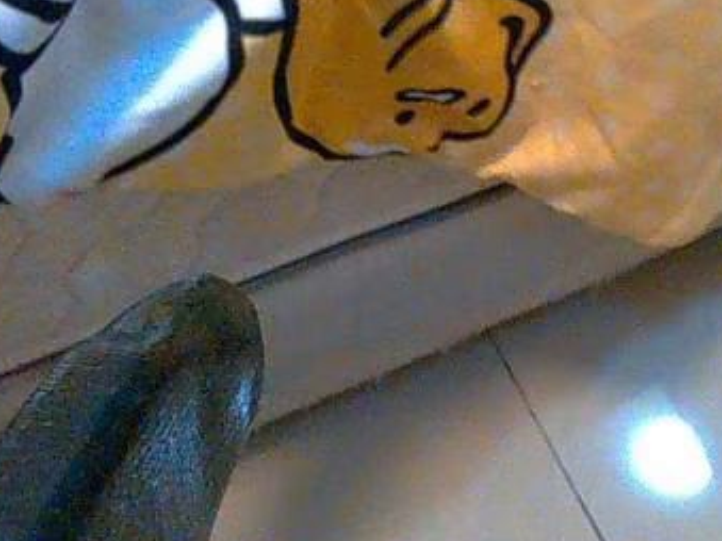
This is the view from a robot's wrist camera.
Need to know the nearer one: the point at 86,448 or the point at 633,214.
=> the point at 86,448
Checking: how far is the point at 490,9 from my camera right now? Give it in cm.
=> 34.3 cm
i need the depth for the point at 75,101
Give it in cm.
=> 28.0 cm
What is the true 3D distance from the point at 691,165 to the point at 197,24? Give it in cm.
=> 24.9 cm
What distance is there between the point at 75,101 and the point at 633,214? Give it in cm.
=> 27.8 cm
